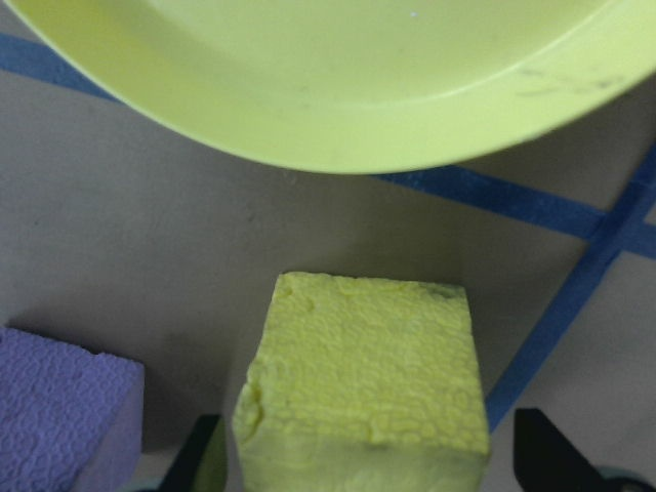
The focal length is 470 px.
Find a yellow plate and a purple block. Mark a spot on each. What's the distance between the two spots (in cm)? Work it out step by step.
Yellow plate: pixel (335, 86), depth ≈ 12.0 cm
Purple block: pixel (72, 402), depth ≈ 16.4 cm
Gap across the image ≈ 13.2 cm
Depth gap = 16.4 - 12.0 = 4.4 cm
Straight-line distance = √(gap across the image² + depth gap²) = √(13.2² + 4.4²) = 13.9 cm
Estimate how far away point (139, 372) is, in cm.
18.2
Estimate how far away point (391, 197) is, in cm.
13.9
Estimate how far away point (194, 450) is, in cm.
12.2
